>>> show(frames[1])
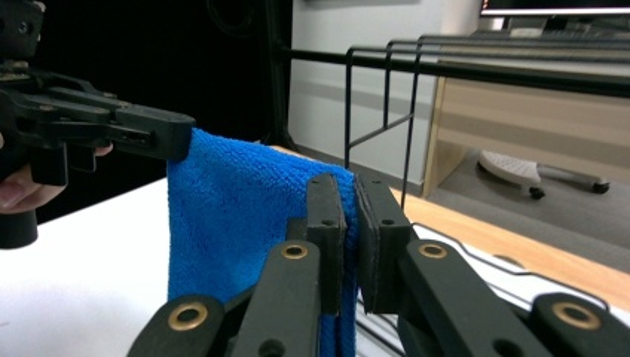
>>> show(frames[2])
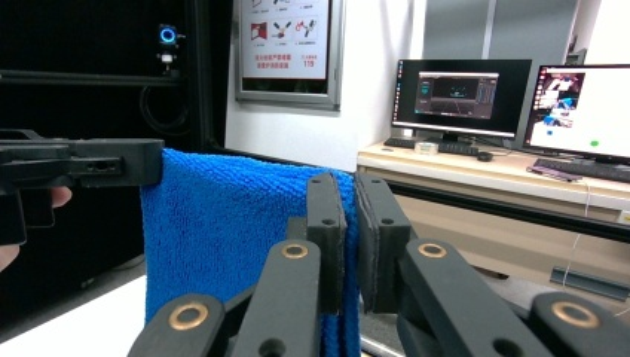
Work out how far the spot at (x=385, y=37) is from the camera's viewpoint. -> The range from the camera to the spot at (x=385, y=37) is 1.588 m.
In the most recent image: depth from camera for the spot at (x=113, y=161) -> The distance from the camera to the spot at (x=113, y=161) comes out to 0.163 m.
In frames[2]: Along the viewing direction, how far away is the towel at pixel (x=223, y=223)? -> Judging by eye, the towel at pixel (x=223, y=223) is 0.160 m from the camera.
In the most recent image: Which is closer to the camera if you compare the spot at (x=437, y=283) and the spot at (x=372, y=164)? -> When the spot at (x=437, y=283) and the spot at (x=372, y=164) are compared by distance to the camera, the closer is the spot at (x=437, y=283).
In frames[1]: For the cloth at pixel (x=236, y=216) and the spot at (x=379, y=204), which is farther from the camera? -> Ranking the cloth at pixel (x=236, y=216) and the spot at (x=379, y=204) by depth, the farther comes out as the cloth at pixel (x=236, y=216).
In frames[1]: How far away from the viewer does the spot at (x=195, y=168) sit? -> Along the camera's viewing axis, the spot at (x=195, y=168) is 0.178 m out.
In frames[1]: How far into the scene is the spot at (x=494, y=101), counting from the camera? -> The estimated depth of the spot at (x=494, y=101) from the camera is 1.285 m.
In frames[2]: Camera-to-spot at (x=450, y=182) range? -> Seen from the camera, the spot at (x=450, y=182) lies at a depth of 1.276 m.
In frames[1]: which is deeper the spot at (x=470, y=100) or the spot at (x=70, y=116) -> Of the spot at (x=470, y=100) and the spot at (x=70, y=116), the more distant from the viewpoint is the spot at (x=470, y=100).
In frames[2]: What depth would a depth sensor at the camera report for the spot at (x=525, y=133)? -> The depth at the spot at (x=525, y=133) is 1.448 m.
